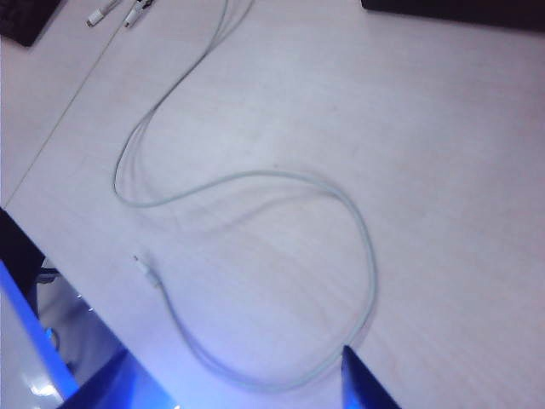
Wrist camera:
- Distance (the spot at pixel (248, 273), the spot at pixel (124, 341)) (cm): 12
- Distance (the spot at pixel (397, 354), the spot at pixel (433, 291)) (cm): 4
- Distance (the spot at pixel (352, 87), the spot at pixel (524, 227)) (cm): 15
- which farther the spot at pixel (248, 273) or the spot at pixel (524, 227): spot at pixel (248, 273)
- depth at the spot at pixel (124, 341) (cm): 31
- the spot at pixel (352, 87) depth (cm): 29
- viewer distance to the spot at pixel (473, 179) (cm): 23
